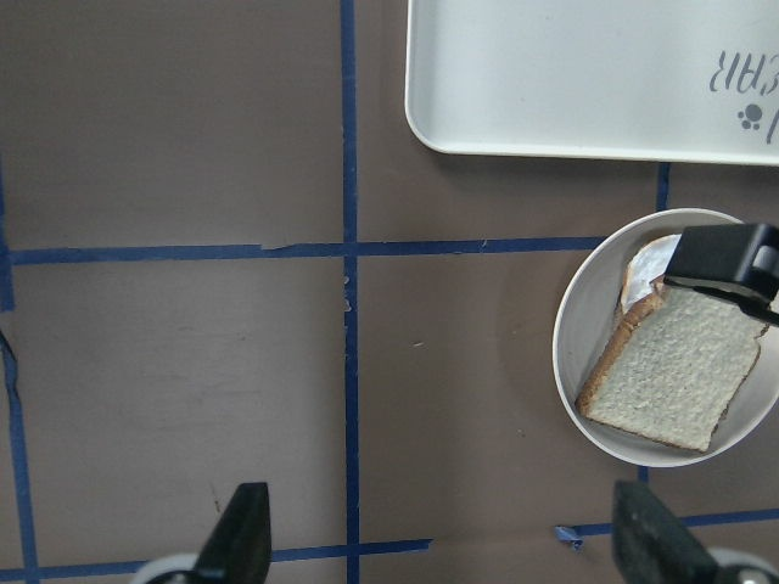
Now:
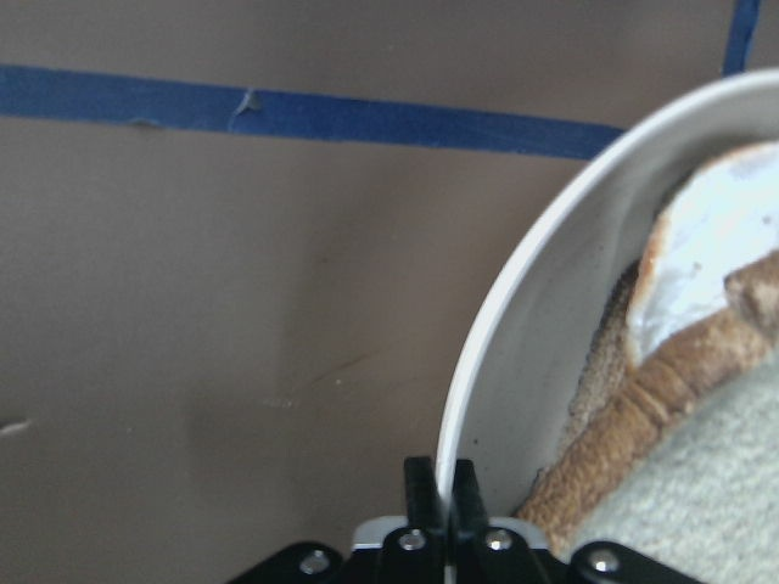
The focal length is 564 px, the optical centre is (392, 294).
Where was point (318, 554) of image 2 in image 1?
on the gripper
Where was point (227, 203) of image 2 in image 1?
[478, 274]
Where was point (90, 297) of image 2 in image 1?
[440, 304]
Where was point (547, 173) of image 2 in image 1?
[586, 255]
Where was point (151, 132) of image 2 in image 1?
[458, 255]
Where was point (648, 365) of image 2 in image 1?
[627, 314]
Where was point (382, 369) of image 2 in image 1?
[530, 328]
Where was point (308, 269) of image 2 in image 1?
[503, 293]
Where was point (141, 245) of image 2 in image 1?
[454, 288]
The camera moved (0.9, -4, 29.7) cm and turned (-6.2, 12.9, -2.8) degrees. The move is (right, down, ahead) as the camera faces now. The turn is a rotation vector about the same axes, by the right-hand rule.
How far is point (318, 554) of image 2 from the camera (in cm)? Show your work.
Same point in image 1: it moves with the camera, so can't triangulate
Depth by eye: about 10.6 cm
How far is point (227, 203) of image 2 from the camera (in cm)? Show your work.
Same point in image 1: (478, 274)
Lens distortion: small
Corrected for the turn = (478, 274) rotated by (6.2, -12.9, 2.8) degrees = (353, 214)
Parallax in x = 353 - 227 = 126 px
Pixels from centre = 353 - 392 = -39 px
Depth = (focal length * move right - pixels from centre * move ahead) / parallax = (564 * 0.9 - (-39) * 29.7) / 126 = (507.6 - (-1158.3)) / 126 = 1665.9 / 126 = 13.2 cm
